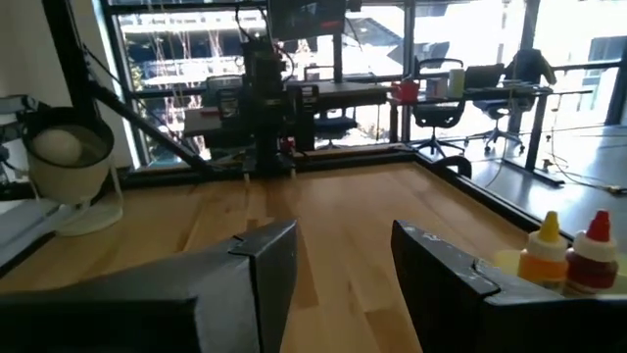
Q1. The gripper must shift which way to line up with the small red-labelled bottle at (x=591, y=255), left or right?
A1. For the small red-labelled bottle at (x=591, y=255), it's right.

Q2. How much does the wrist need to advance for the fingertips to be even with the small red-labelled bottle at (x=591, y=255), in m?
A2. Approximately 0.12 meters.

